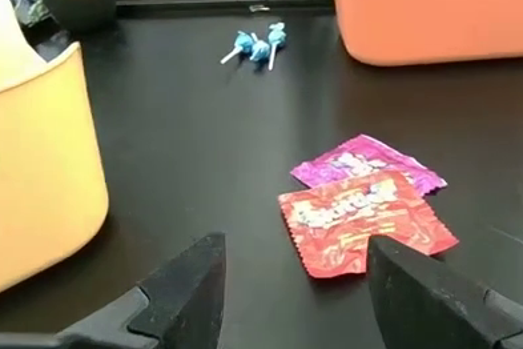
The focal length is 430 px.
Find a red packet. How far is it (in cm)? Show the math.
Location: (355, 208)
Edges: (294, 240), (428, 207)
Size in the image = √((428 - 294)² + (240 - 207)²) = 138 px
Actual size ≈ 8.3 cm
Depth = focal length · actual size / size in the image = 430 · 8.3 / 138 = 25.9 cm
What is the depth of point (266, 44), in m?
0.477
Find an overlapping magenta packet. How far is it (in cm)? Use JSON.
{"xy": [362, 156], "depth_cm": 31.7}
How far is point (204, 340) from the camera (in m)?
0.082
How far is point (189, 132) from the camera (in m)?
0.372
